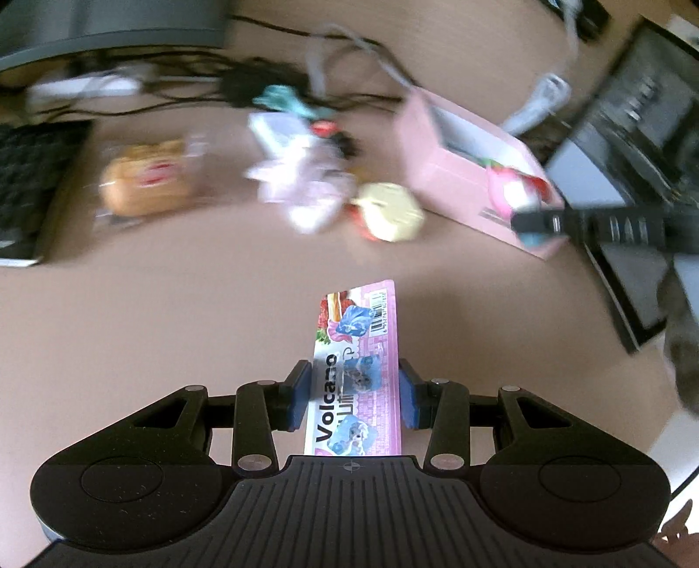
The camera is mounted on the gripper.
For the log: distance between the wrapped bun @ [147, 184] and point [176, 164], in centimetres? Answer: 2.5
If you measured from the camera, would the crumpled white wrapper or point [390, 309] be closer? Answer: point [390, 309]
